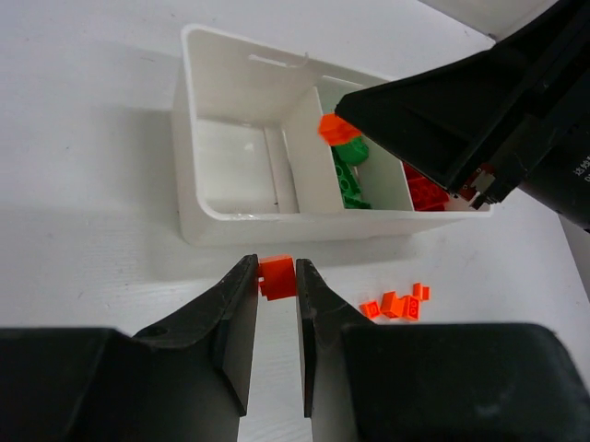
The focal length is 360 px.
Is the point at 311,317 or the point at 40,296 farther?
the point at 40,296

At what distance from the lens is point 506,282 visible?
499mm

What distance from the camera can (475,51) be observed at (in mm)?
688

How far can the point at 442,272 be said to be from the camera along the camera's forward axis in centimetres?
43.5

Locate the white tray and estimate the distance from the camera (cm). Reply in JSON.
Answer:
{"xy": [277, 226], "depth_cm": 25.0}

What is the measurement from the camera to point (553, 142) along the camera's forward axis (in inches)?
5.92

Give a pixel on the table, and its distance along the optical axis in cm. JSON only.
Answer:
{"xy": [92, 92], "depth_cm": 28.7}

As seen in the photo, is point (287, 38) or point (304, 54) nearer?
point (304, 54)

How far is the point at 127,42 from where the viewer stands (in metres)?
0.316

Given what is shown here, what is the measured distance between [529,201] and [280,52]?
21.00 inches

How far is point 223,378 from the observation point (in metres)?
0.062

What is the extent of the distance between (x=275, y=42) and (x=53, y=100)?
0.795 ft

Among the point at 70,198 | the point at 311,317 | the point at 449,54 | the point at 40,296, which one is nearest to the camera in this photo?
the point at 311,317

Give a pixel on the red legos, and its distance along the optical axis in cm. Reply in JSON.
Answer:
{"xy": [424, 191], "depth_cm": 37.2}

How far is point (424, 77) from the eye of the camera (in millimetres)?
181

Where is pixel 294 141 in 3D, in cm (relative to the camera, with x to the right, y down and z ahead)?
(-0.3, -8.2, 35.1)

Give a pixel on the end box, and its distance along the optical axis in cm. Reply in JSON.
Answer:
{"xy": [230, 157], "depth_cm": 33.2}

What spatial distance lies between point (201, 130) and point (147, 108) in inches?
1.89

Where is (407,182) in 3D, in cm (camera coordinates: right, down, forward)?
(10.5, -4.2, 34.5)

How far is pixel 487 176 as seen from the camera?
0.164 metres

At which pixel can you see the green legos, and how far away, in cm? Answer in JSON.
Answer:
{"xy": [350, 180], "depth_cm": 38.2}

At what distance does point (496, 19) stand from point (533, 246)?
0.507 m
